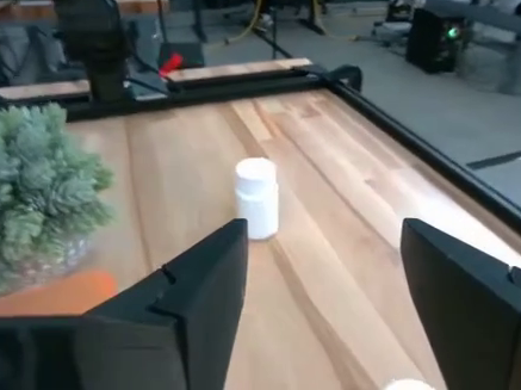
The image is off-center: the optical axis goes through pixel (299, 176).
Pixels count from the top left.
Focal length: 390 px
Q1. Using camera axes x right, y forward, z up, what displacement in centimeters would take the gripper's fingertips to the plant?
A1. [-19.9, 14.5, 1.3]

Q2. Quick one: the bottle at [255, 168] relative to the gripper fingertips, in centimeters, axes x right, y forward, z up?
A2. [-4.7, 24.4, 2.3]

